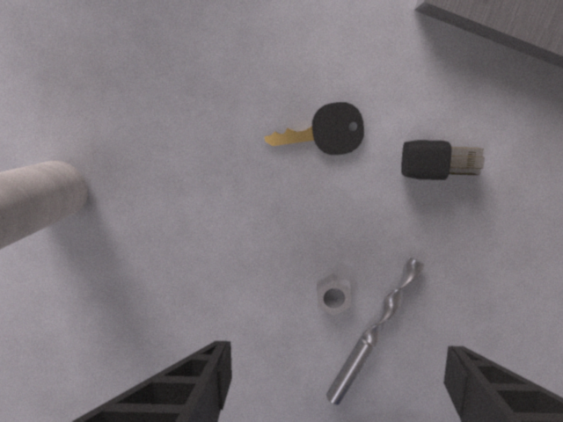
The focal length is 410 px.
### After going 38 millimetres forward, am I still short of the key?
Yes.

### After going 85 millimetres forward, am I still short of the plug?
No.

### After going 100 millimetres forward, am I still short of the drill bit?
No.

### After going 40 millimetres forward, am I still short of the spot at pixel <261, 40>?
Yes.

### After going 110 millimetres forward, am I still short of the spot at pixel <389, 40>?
No.

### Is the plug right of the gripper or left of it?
right

